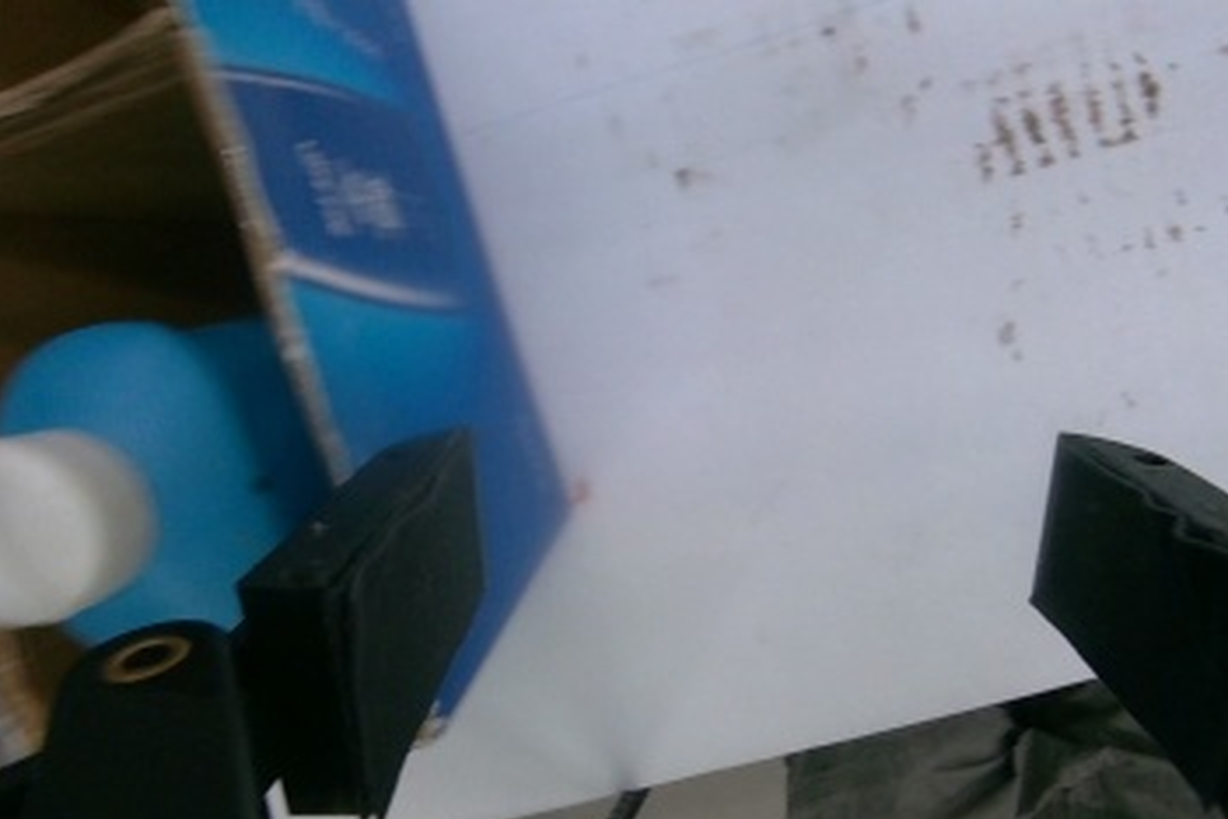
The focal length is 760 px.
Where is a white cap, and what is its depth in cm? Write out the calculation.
Pixel: (47, 498)
Edge pixels: (48, 432), (48, 621)
Apparent size = 621 - 432 = 189 px
True size ~ 3.3 cm
Depth = focal length * true size / apparent size = 760 * 3.3 / 189 = 13.3 cm
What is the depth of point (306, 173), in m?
0.17
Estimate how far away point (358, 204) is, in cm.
19.0
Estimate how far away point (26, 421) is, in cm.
14.7
